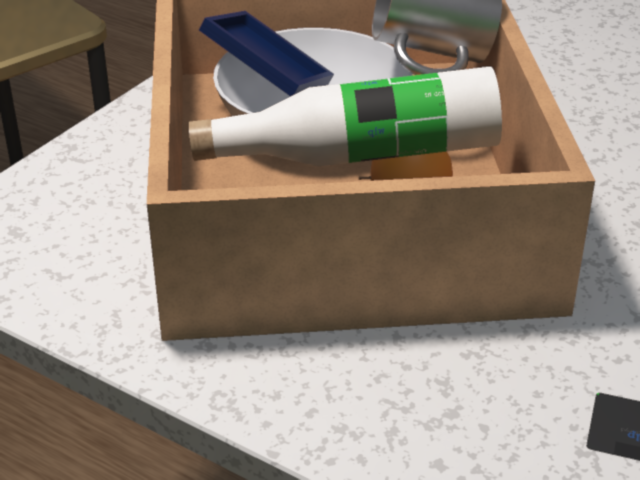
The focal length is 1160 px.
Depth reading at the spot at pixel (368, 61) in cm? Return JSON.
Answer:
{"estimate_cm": 108.2}
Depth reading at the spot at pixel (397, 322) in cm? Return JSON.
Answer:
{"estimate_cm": 84.0}
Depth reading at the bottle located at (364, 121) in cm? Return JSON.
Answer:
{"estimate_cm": 85.1}
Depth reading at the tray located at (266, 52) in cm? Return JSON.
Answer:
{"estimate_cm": 104.6}
